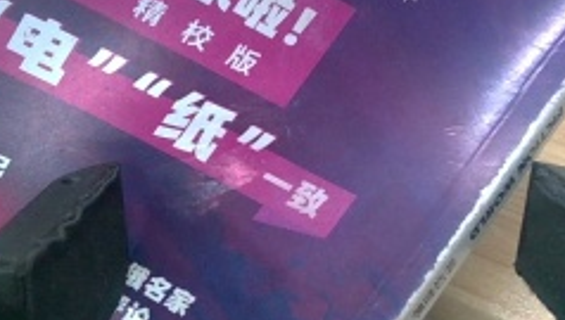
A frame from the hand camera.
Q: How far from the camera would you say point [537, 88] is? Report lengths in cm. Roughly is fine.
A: 10 centimetres.
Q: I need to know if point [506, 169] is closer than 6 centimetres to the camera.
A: No.
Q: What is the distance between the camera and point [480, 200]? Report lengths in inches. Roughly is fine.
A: 4 inches.
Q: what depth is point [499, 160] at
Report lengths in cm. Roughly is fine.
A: 10 centimetres.
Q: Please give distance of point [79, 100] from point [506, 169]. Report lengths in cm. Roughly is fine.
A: 8 centimetres.
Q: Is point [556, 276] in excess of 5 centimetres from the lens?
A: Yes.
